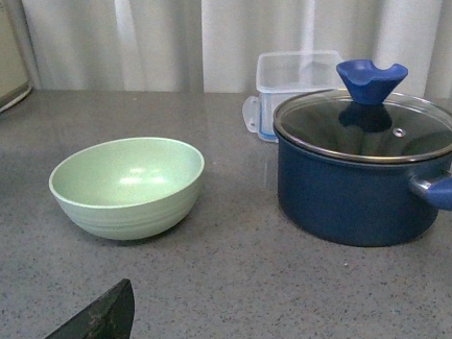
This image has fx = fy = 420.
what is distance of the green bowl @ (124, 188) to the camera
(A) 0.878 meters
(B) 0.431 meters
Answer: B
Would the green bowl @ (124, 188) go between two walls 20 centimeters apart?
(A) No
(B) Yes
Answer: B
